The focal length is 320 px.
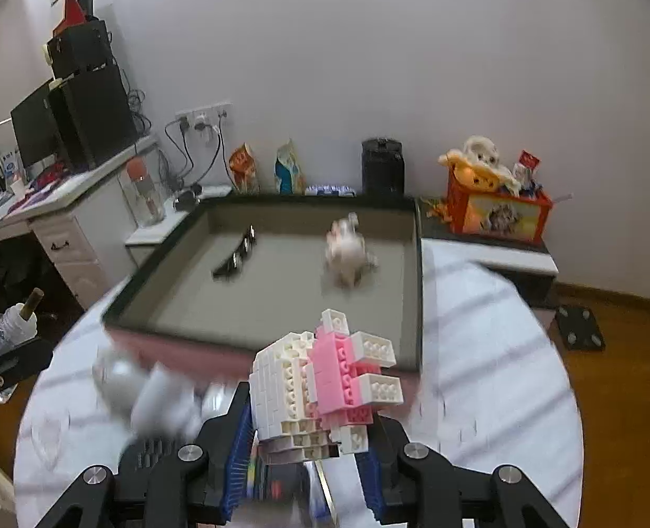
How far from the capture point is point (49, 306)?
137.5 cm

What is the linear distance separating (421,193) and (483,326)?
38.13 inches

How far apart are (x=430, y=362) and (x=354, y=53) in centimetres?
101.0

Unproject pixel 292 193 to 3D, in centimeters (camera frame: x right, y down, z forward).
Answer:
(-4.0, -8.9, 40.2)

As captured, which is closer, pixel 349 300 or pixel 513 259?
pixel 349 300

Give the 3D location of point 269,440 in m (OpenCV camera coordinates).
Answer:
(-0.016, 0.054, 0.087)

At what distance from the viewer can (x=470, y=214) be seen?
92.7 centimetres

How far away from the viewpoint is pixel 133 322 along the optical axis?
0.289 m

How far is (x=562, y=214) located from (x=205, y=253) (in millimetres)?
1322

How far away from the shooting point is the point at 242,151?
1119 mm

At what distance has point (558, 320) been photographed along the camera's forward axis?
114.0cm

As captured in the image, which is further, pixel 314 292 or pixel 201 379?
pixel 314 292

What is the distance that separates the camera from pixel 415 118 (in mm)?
1004

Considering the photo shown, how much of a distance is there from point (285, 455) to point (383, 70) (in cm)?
111.1

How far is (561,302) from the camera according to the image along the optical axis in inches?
48.30

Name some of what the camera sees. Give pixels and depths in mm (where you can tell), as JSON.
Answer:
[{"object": "bottle", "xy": [12, 325]}, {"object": "red toy box", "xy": [495, 209], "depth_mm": 891}, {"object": "small pig figurine", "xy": [346, 251], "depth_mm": 320}]

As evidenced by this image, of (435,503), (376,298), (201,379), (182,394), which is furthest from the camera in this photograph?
(376,298)

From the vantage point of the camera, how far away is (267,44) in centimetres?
91.3
